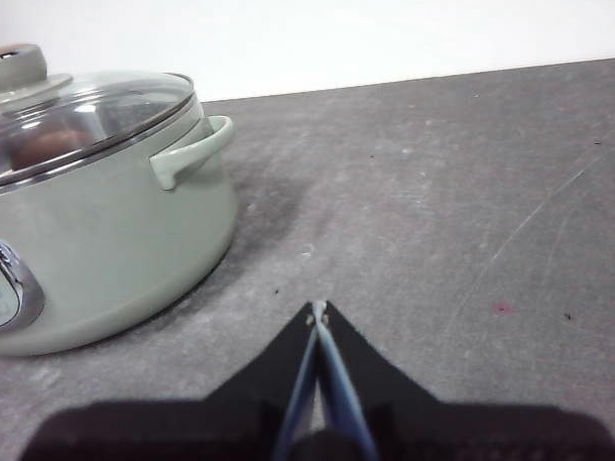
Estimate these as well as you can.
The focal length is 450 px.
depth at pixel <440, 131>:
53 cm.
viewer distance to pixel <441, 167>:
46 cm.
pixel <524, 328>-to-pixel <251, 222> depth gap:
17 cm.
